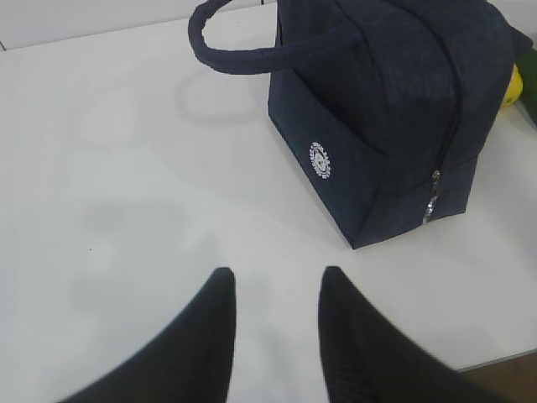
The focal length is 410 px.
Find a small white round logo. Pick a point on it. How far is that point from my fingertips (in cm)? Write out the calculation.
Where the fingertips would meet: at (277, 309), depth ~ 12.0 cm
Small white round logo: at (320, 159), depth ~ 38.1 cm
Forward = object depth - fingertip depth = 38.1 - 12.0 = 26.1 cm
Right of the fingertips ~ 4.5 cm
Down from the fingertips ~ -6.2 cm
Straight-line distance = sqrt(forward**2 + right**2 + down**2) = sqrt(26.1**2 + 4.5**2 + (-6.2)**2) = 27.2 cm
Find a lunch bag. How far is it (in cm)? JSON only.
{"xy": [388, 88], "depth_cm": 26.7}
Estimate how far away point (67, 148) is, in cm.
49.5
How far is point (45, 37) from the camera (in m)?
0.627
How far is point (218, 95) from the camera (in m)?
0.537
